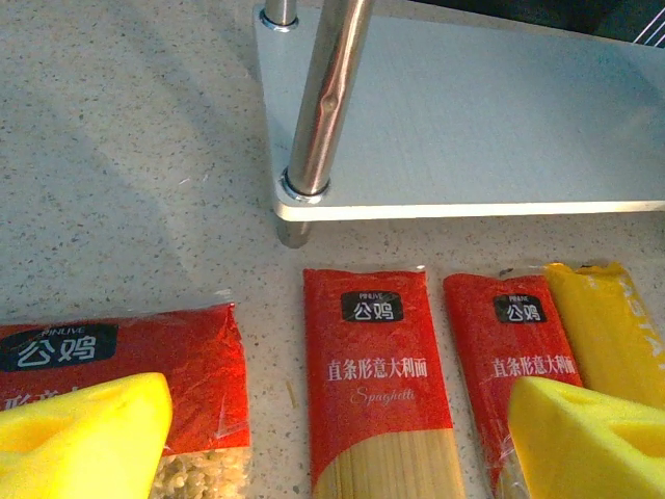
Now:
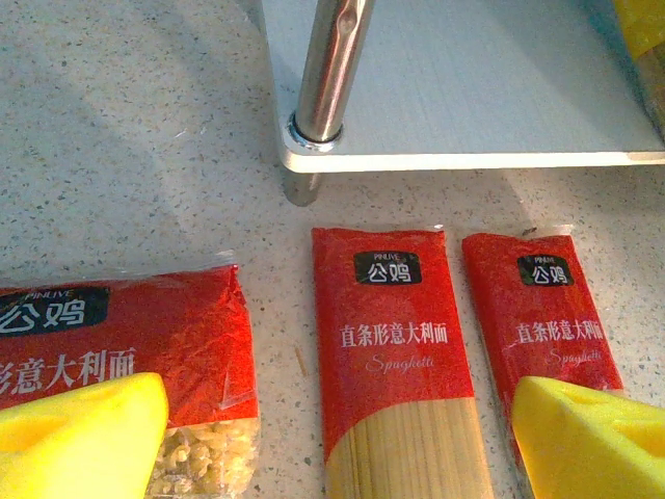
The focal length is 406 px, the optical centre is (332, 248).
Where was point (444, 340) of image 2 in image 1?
[424, 374]
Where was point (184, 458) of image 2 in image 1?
[181, 484]
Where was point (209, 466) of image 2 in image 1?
[204, 492]
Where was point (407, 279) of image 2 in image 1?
[390, 316]
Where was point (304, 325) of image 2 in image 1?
[295, 359]
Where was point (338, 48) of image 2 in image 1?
[322, 121]
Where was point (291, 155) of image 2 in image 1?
[283, 206]
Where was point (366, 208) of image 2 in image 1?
[354, 249]
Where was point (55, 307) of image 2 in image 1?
[69, 343]
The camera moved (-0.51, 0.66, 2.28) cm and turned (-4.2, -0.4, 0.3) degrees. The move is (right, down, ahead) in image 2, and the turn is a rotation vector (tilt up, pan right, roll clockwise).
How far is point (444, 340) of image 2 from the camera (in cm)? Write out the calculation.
Match in image 1: (424, 374)
Lens distortion: small
With the camera's turn undone = (424, 374) rotated by (4.2, 0.4, -0.3) degrees = (426, 342)
Disparity in x = 426 - 444 = -18 px
Pixels from centre = 426 - 332 = 94 px
Depth = (focal length * move right - pixels from centre * move ahead) / disparity = (406 * (-0.51) - 94 * 2.28) / (-18) = (-207.06 - 214.32) / (-18) = -421.38 / (-18) = 23.4 cm
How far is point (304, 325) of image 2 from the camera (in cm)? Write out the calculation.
Match in image 1: (295, 359)
Lens distortion: small
With the camera's turn undone = (295, 359) rotated by (4.2, 0.4, -0.3) degrees = (299, 328)
Disparity in x = 299 - 304 = -5 px, too small to triangulate
Depth by eye ~ 24.0 cm
